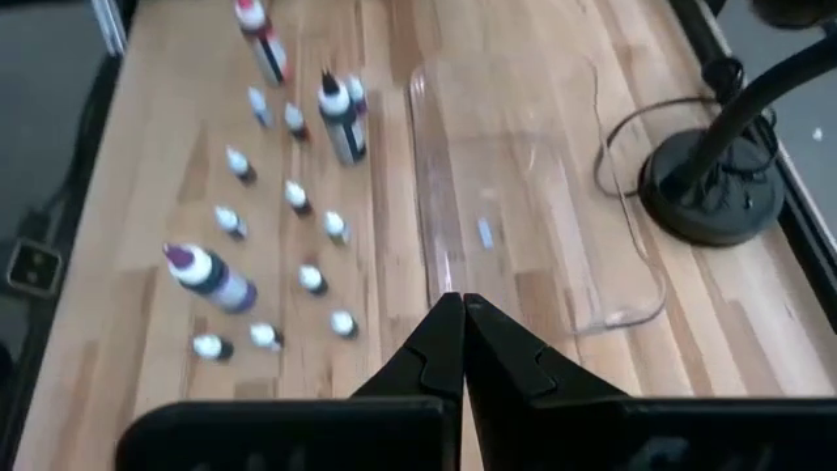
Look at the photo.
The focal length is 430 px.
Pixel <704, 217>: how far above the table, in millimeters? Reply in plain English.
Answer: It's 26 mm up.
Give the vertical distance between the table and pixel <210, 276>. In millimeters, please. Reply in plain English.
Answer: Its height is 80 mm.
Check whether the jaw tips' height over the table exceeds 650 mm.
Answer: No
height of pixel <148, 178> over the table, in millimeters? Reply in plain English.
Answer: Its height is 0 mm.
